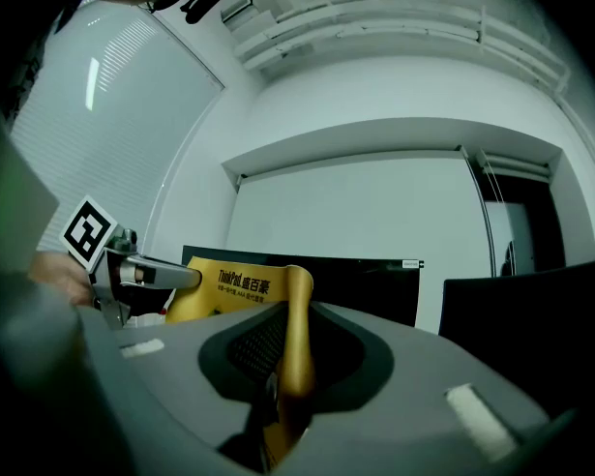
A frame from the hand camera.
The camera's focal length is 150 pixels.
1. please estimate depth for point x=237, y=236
79.1 centimeters
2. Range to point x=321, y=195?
63.4 centimeters
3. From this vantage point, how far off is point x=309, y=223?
62.7 centimeters
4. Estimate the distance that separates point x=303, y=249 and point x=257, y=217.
32.2 centimeters
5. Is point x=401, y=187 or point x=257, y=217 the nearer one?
point x=401, y=187
